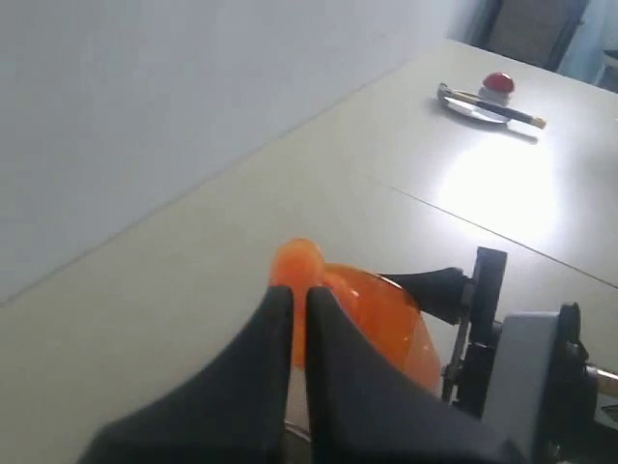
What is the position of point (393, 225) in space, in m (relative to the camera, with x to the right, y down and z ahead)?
(0.131, 0.023, 0.715)

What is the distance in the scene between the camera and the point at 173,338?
46.8 centimetres

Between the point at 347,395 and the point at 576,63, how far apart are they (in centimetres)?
301.9

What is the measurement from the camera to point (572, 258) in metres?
0.749

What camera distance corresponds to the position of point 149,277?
1.724ft

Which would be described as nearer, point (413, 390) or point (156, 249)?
point (413, 390)

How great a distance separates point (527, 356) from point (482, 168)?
2.450ft

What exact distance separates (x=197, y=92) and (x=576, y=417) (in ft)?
1.614

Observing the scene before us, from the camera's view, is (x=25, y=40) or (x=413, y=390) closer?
(x=413, y=390)

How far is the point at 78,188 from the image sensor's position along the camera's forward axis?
48.0 cm

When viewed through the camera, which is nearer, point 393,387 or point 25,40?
point 393,387

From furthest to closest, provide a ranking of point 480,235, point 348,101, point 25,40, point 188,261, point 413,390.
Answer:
point 348,101, point 480,235, point 188,261, point 25,40, point 413,390

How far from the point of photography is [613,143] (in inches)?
48.57

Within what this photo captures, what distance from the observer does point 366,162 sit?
33.81 inches

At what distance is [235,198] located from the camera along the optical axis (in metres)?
0.680

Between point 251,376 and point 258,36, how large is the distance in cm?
62.2

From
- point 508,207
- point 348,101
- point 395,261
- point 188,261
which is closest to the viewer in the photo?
point 188,261

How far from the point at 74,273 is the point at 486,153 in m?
0.827

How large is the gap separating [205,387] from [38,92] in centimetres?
39.6

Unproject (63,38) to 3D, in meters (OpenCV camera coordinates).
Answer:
(-0.195, -0.138, 0.384)

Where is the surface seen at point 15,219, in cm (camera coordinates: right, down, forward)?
(-26.2, 0.8, 43.3)

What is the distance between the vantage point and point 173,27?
486 millimetres

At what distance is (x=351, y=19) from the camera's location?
89.2cm
